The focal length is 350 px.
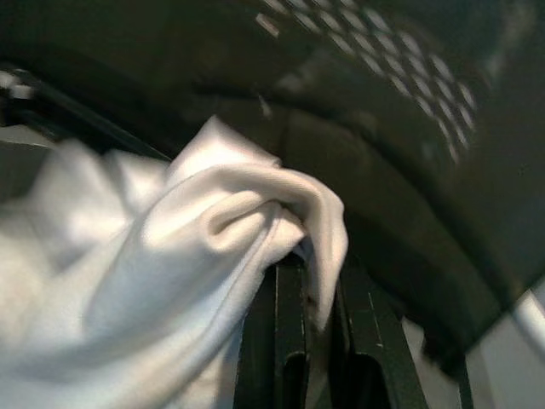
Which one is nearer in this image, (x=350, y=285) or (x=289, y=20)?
(x=350, y=285)

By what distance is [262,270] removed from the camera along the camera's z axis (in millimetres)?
81

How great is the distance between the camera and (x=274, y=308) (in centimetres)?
7.3

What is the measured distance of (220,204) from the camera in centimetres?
8.4

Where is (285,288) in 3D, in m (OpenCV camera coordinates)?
(0.003, 0.019, 0.075)

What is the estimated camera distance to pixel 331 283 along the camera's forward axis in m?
0.08

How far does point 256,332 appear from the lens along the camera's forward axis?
0.227 feet

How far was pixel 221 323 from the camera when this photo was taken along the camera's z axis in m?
0.08

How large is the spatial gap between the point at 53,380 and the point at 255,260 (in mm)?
62

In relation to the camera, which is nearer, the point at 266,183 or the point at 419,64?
the point at 266,183

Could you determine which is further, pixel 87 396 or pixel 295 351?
pixel 87 396

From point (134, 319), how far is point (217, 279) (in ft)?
0.07

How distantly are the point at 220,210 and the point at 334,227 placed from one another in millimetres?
27

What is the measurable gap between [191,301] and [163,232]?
0.059 feet

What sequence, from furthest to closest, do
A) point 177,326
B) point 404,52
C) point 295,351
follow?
point 404,52 > point 177,326 > point 295,351

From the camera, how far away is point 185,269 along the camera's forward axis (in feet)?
0.26

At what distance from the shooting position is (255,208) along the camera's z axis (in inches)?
3.39

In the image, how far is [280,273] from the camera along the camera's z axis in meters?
0.08

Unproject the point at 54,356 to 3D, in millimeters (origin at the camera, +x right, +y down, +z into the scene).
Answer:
(-56, 40, 88)

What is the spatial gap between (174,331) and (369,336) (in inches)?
1.84

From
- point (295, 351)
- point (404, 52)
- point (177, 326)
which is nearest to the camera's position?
point (295, 351)

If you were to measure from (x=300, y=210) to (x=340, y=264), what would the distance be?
0.02m

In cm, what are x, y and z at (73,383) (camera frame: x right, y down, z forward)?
(-5.1, 4.7, 8.8)
